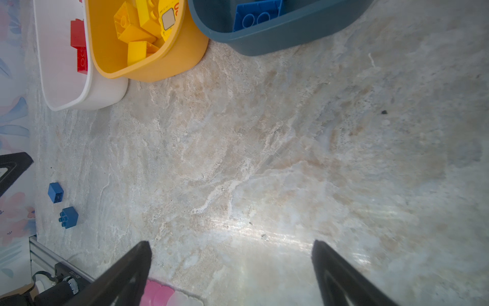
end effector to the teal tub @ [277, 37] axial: 4 inches.
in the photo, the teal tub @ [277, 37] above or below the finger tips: Above.
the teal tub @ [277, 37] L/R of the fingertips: Right.
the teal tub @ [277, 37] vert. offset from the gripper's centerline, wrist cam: Up: 4 inches.
